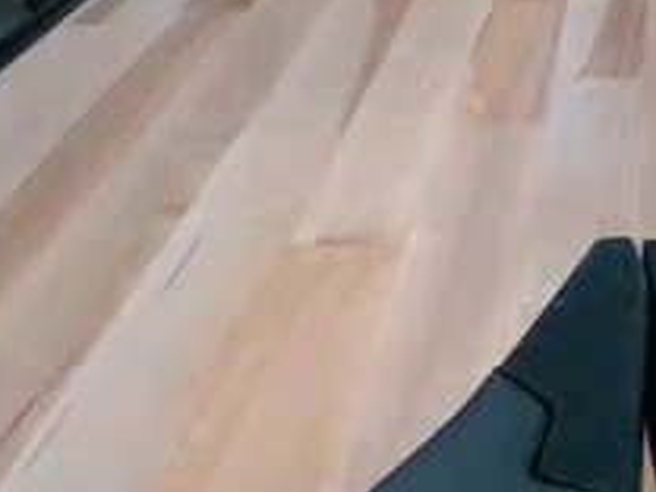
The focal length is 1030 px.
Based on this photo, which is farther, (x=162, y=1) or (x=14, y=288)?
(x=162, y=1)

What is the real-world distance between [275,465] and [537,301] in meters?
0.10

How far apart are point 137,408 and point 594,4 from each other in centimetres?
33.9

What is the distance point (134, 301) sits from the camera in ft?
1.28

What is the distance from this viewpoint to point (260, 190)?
0.44 meters

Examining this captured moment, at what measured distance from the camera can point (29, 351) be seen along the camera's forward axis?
14.86 inches

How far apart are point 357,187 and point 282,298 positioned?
0.232ft

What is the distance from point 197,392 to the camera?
0.35 m

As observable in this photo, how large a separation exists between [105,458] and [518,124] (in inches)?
8.87

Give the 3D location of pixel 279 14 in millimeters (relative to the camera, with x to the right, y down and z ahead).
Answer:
(-26, -131, 585)

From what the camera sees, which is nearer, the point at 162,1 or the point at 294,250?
the point at 294,250

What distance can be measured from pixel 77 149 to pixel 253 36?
125 millimetres

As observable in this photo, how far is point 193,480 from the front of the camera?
0.32 metres

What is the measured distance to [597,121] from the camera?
446mm

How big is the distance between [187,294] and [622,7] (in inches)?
11.61

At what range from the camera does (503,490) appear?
5.9 cm

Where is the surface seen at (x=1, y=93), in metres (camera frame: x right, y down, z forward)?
(-0.155, -0.077, 0.543)

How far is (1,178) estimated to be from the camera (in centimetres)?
47.5

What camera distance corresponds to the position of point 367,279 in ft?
1.25

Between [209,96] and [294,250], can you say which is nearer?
[294,250]

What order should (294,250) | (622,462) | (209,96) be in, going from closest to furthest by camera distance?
(622,462), (294,250), (209,96)

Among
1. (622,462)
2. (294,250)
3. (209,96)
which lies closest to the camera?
(622,462)

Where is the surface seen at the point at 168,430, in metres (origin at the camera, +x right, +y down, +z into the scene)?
(-0.045, 0.055, 0.337)
